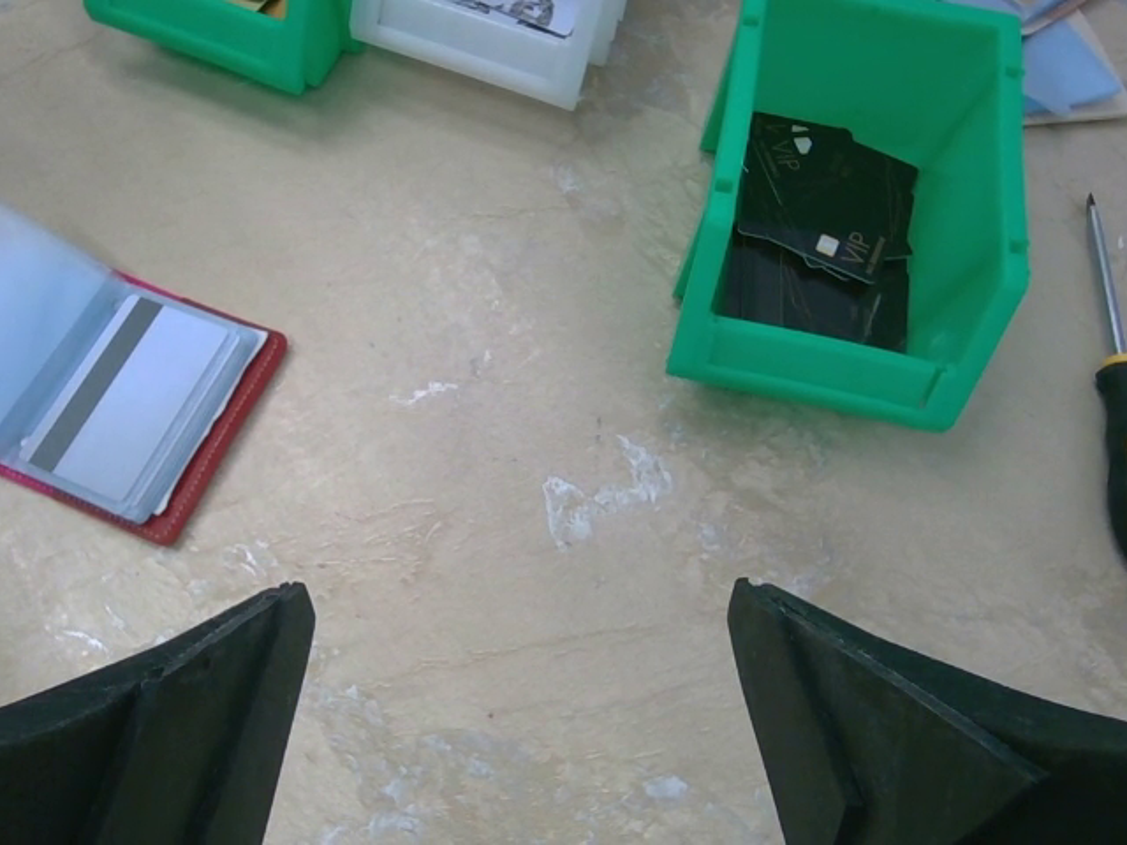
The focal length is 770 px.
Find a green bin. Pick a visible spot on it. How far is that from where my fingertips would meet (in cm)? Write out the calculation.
Where the fingertips would meet: pixel (522, 568), depth: about 14.8 cm
Green bin: pixel (893, 69), depth: about 35.2 cm
Forward = object depth - fingertip depth = 35.2 - 14.8 = 20.4 cm
Right of the fingertips: about 17.0 cm
Down from the fingertips: about -19.5 cm
Distance = sqrt(forward^2 + right^2 + down^2) = sqrt(20.4^2 + 17.0^2 + (-19.5)^2) = 32.9 cm
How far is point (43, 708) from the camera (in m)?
0.082
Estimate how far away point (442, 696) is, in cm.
29.7
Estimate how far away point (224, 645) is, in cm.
10.5
